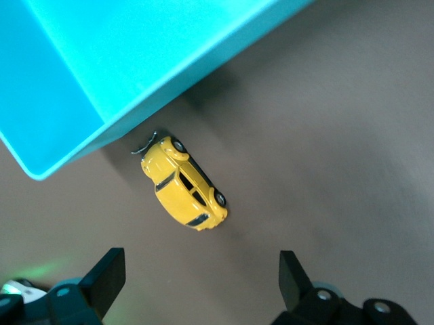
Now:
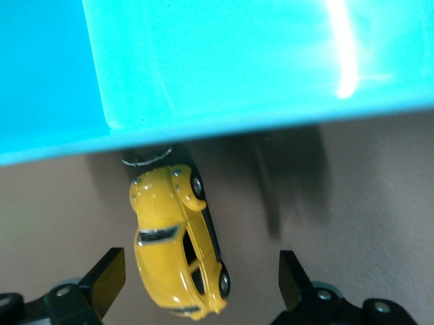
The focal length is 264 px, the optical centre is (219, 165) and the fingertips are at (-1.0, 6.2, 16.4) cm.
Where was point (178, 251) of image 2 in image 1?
[179, 184]
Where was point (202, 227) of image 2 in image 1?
[191, 169]
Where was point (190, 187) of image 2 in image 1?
[173, 147]
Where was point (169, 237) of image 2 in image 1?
[172, 179]
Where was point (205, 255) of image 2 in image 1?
[199, 183]
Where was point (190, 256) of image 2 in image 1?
[188, 185]
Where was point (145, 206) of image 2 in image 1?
[153, 170]
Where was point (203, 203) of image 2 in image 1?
[186, 154]
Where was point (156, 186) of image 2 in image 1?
[154, 156]
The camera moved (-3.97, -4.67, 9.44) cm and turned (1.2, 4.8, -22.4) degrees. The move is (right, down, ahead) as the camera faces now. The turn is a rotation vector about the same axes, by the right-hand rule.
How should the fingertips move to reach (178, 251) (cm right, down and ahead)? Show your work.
Match in image 1: (179, 184)
Lens distortion: small
With the camera's turn undone = (179, 184) rotated by (-1.2, -4.8, 22.4) degrees = (151, 168)
Shift in y = 168 - 251 = -83 px
Pixels from centre = 168 - 165 = 3 px
Depth = (focal length · move down - pixels from centre · move ahead) / shift = (264 · (-4.67) - 3 · 9.44) / (-83) = (-1232.88 - 28.32) / (-83) = -1261.2 / (-83) = 15.2 cm
Right of the camera = (x - centre x) · depth / focal length = (178 - 219) · 15.2 / 264 = -2.4 cm
Down from the camera = (y - centre y) · depth / focal length = (251 - 165) · 15.2 / 264 = 5.0 cm
From the fingertips = (right, down, depth) - fingertips = (-2.4, 5.0, 15.2) - (-1.0, 6.2, 16.4) = (-1.4, -1.2, -1.2) cm
Is that point where the fingertips would close? maybe
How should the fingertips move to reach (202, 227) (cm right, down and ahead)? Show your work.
Match in image 1: (191, 169)
Lens distortion: small
With the camera's turn undone = (191, 169) rotated by (-1.2, -4.8, 22.4) degrees = (168, 159)
Shift in y = 159 - 227 = -68 px
Pixels from centre = 159 - 165 = -6 px
Depth = (focal length · move down - pixels from centre · move ahead) / shift = (264 · (-4.67) - (-6) · 9.44) / (-68) = (-1232.88 - (-56.64)) / (-68) = -1176.24 / (-68) = 17.3 cm
Right of the camera = (x - centre x) · depth / focal length = (202 - 219) · 17.3 / 264 = -1.1 cm
Down from the camera = (y - centre y) · depth / focal length = (227 - 165) · 17.3 / 264 = 4.1 cm
From the fingertips = (right, down, depth) - fingertips = (-1.1, 4.1, 17.3) - (-1.0, 6.2, 16.4) = (-0.1, -2.1, 0.9) cm
Is that point where the fingertips would close? no
